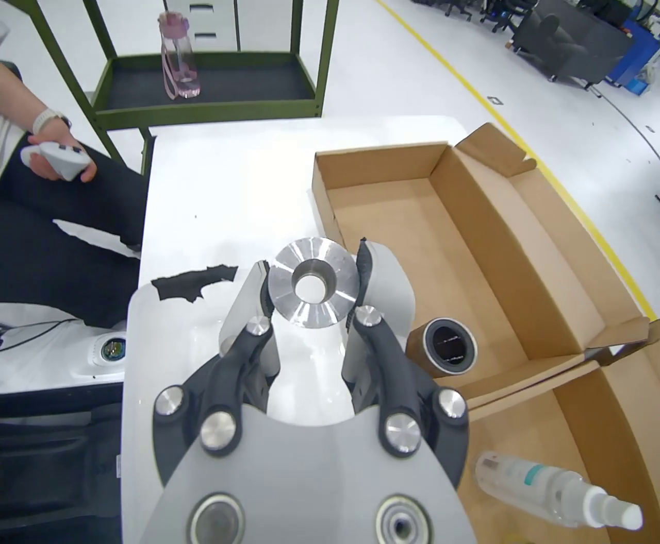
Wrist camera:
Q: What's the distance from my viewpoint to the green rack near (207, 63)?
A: around 0.844 meters
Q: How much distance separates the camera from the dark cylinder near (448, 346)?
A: around 0.228 meters
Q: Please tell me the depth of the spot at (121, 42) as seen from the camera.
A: around 1.634 meters
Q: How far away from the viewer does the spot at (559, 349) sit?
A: around 0.246 meters
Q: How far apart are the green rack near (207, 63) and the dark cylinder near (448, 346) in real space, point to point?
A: around 1.125 meters
